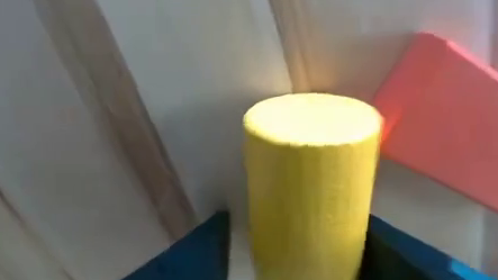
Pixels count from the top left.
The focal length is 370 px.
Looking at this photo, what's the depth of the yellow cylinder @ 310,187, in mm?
About 71 mm from the camera.
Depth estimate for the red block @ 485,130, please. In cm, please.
It's 9 cm away.
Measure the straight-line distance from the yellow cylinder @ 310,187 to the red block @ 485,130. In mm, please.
They're about 49 mm apart.
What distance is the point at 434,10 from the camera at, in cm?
Roughly 8 cm.
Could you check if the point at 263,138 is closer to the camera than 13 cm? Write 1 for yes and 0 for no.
1
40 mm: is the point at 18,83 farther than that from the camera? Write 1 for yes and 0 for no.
1
